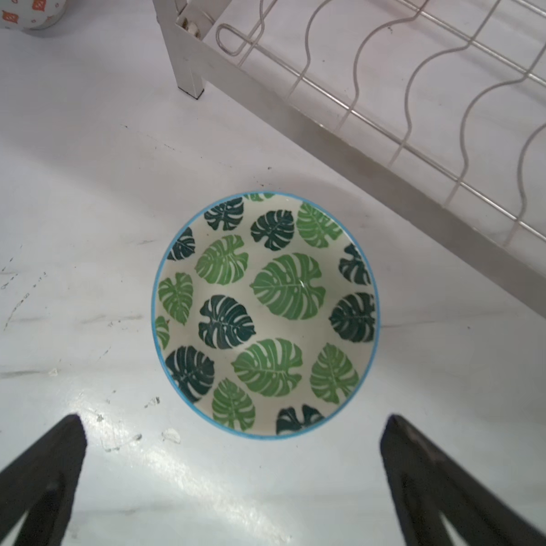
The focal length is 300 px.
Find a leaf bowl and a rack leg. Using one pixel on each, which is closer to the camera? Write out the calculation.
Leaf bowl: at (264, 305), depth ≈ 21.1 cm
Rack leg: at (188, 88), depth ≈ 23.6 cm
Comparison: 21.1 < 23.6
Answer: leaf bowl
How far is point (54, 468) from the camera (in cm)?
8.0
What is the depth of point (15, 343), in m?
0.224
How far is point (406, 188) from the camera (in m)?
0.159
